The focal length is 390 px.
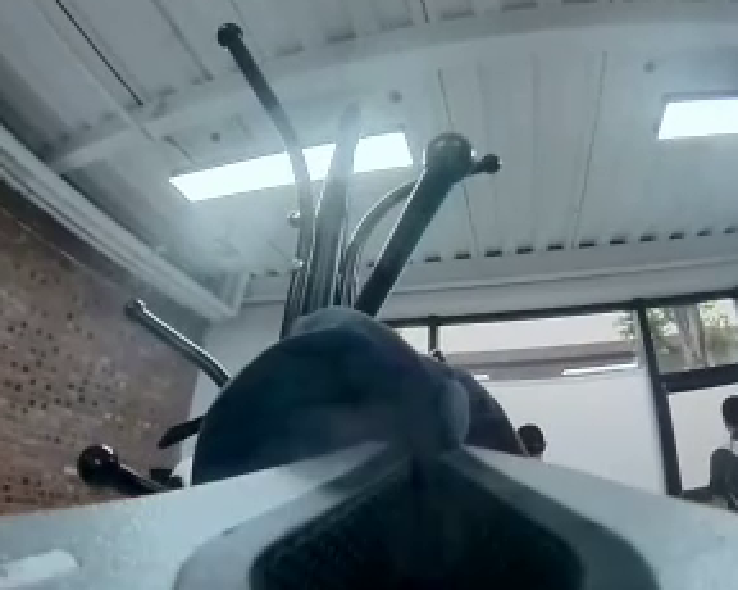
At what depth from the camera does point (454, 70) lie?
145.1cm

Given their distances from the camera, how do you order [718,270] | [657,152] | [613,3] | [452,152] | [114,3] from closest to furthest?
[452,152] → [613,3] → [114,3] → [657,152] → [718,270]

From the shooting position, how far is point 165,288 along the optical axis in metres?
2.889

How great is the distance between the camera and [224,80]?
1.575m

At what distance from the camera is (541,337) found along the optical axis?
2816 mm

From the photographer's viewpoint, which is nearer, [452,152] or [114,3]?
[452,152]

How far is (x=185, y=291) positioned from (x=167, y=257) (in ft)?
0.996

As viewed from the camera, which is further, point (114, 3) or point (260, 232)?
point (260, 232)

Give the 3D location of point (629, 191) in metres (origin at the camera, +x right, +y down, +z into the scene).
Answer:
(1.564, -0.611, 1.954)

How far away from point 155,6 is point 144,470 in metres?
2.999

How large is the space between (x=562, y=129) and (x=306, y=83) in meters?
1.233

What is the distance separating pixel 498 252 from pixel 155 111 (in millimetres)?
2362

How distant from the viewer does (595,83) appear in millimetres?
1362

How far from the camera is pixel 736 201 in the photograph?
1.838 meters

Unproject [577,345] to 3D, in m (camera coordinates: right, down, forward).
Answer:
(1.583, 0.413, 2.694)

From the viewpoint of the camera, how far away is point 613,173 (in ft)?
6.061

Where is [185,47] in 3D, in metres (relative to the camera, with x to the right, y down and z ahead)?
(-0.858, -1.073, 1.482)

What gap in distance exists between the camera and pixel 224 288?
3.330 meters

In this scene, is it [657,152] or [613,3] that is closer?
[613,3]

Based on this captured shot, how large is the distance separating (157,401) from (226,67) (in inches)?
99.99

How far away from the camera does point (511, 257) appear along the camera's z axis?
8.988ft

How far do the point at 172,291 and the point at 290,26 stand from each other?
2234 mm

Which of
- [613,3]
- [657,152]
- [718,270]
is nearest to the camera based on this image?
[613,3]
